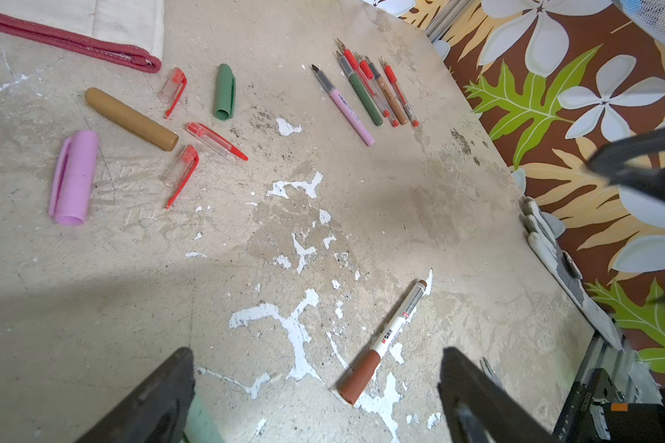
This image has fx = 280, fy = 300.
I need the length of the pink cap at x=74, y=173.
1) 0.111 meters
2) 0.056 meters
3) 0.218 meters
2) 0.056 meters
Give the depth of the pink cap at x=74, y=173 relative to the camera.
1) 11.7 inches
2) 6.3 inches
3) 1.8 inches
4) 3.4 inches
2) 6.3 inches
